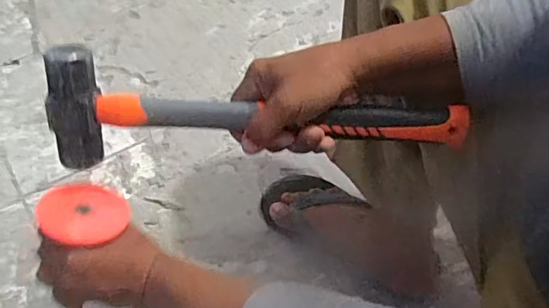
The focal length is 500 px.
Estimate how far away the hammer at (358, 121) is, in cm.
44.4
